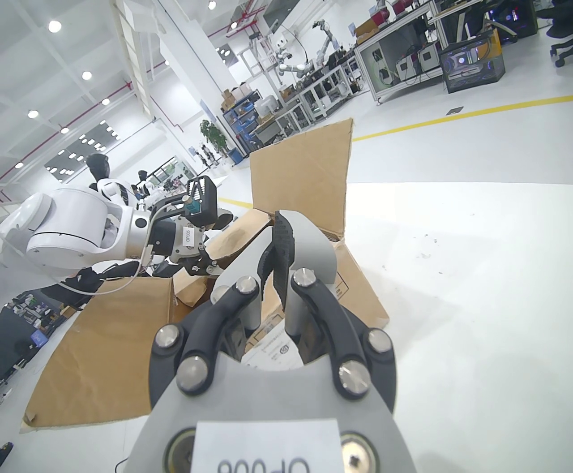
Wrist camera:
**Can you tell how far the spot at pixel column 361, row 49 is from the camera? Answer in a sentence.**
The distance between the camera and the spot at pixel column 361, row 49 comes out to 2.96 m.

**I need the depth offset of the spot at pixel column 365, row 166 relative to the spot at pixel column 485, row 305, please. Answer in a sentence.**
The spot at pixel column 365, row 166 is more remote from the camera than the spot at pixel column 485, row 305 by 1.83 m.

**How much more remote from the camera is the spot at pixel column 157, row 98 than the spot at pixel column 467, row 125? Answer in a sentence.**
The extra depth of the spot at pixel column 157, row 98 over the spot at pixel column 467, row 125 is 4.50 m.

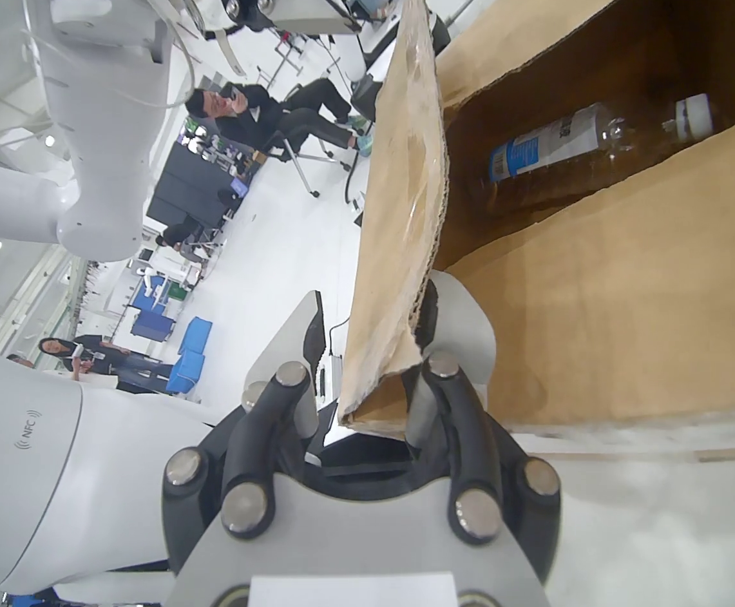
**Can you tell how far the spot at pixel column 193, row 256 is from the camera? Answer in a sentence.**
The distance between the camera and the spot at pixel column 193, row 256 comes out to 5.03 m.

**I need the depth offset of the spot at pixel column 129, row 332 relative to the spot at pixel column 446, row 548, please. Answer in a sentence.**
The spot at pixel column 129, row 332 is more remote from the camera than the spot at pixel column 446, row 548 by 4.36 m.

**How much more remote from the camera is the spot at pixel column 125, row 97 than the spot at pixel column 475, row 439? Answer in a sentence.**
The extra depth of the spot at pixel column 125, row 97 over the spot at pixel column 475, row 439 is 0.21 m.

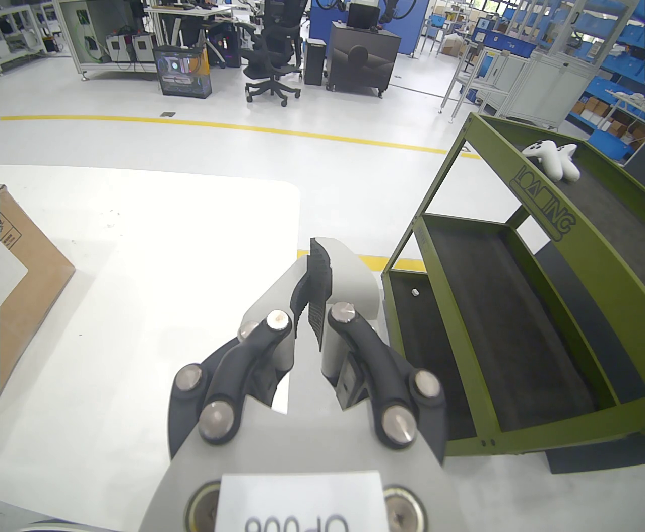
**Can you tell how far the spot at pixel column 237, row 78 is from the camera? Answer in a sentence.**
The distance between the camera and the spot at pixel column 237, row 78 comes out to 2.71 m.

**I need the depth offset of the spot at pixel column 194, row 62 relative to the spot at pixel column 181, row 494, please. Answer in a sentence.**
The spot at pixel column 194, row 62 is more remote from the camera than the spot at pixel column 181, row 494 by 1.99 m.

